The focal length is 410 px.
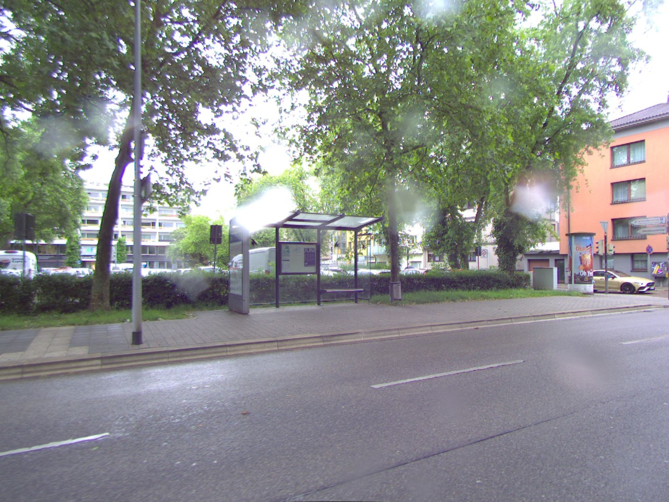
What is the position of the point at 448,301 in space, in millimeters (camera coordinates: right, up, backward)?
(3841, -1643, -13781)

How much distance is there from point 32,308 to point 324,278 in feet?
30.5

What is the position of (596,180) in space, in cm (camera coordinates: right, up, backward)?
(2143, 550, -3346)

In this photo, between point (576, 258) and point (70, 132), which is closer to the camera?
point (70, 132)

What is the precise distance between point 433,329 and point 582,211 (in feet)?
102

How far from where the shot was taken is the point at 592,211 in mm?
33698

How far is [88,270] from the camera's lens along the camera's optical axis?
12.8 metres

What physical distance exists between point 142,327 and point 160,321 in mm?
689

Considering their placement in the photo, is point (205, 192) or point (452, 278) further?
point (452, 278)

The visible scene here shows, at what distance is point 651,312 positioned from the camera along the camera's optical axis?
1275 centimetres

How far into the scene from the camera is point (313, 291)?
631 inches

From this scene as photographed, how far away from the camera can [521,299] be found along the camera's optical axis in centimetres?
1505

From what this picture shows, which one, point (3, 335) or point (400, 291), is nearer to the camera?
point (3, 335)

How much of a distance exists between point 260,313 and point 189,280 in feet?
13.0

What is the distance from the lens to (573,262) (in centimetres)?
2230

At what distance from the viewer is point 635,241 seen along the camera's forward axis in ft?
102

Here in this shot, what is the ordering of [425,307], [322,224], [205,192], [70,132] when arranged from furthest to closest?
[205,192] > [322,224] > [425,307] > [70,132]

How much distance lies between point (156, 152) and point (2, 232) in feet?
169

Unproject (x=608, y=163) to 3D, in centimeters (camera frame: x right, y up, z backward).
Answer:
(2206, 677, -3302)

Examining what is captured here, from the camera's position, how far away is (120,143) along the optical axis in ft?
39.2

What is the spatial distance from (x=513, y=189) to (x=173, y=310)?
17.2 m

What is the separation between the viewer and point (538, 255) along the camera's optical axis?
38379 millimetres

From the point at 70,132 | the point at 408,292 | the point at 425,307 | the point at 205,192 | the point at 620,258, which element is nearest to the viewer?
the point at 70,132
